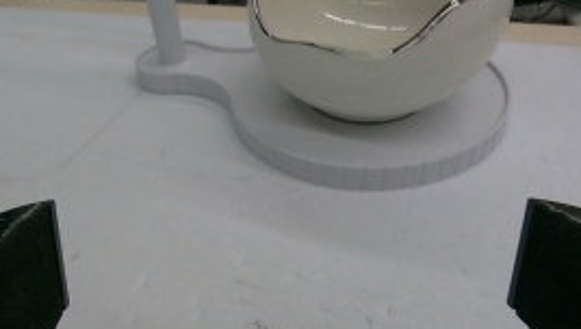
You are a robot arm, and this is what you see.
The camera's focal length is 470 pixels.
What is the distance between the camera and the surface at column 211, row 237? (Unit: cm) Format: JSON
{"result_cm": 23.0}
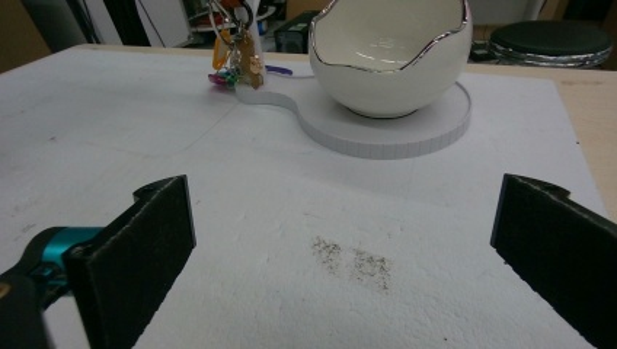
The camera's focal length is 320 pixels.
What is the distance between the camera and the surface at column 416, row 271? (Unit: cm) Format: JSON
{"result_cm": 18.2}
